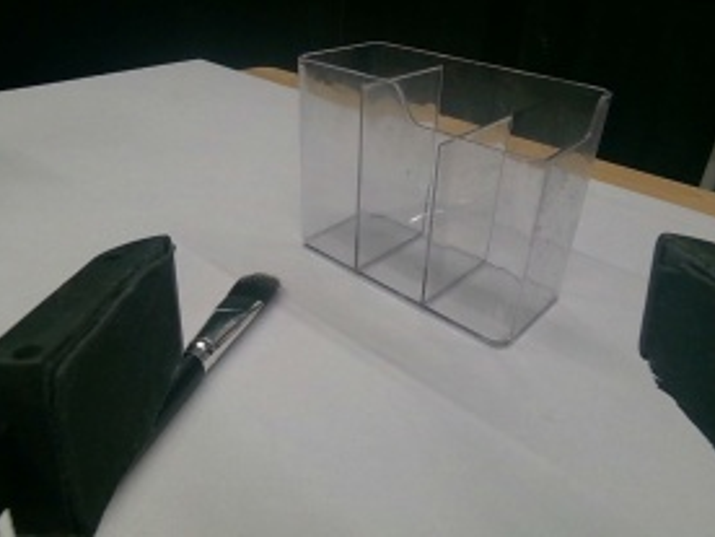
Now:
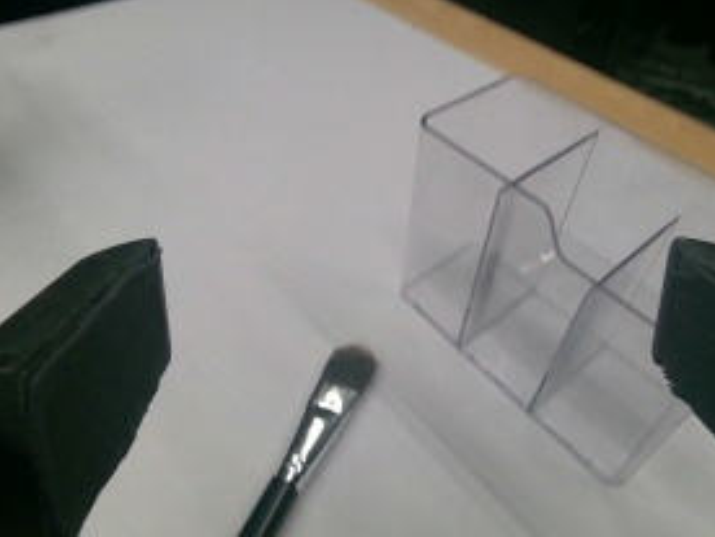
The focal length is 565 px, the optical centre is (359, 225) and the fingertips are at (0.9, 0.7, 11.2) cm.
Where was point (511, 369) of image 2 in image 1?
[404, 283]
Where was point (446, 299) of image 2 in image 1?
[343, 243]
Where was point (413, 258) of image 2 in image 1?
[307, 219]
